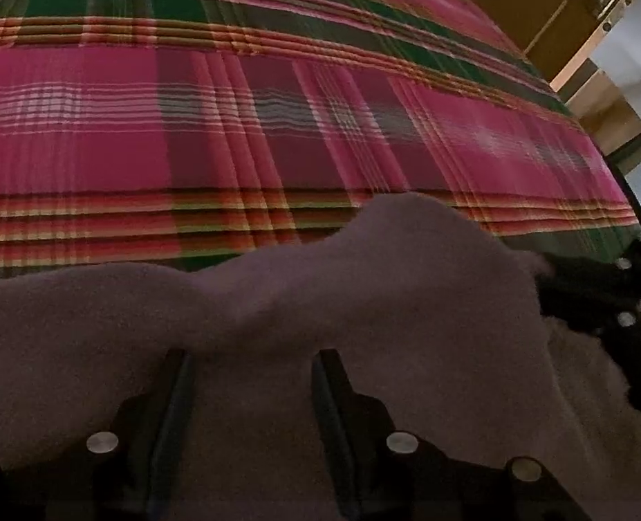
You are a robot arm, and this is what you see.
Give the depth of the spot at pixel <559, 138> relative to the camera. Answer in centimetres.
That's 40.5 centimetres.

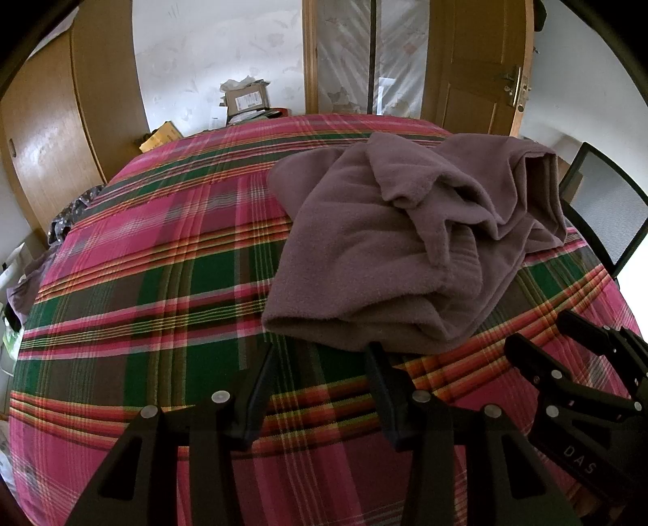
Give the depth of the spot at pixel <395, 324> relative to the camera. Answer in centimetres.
That's 10.9 centimetres.

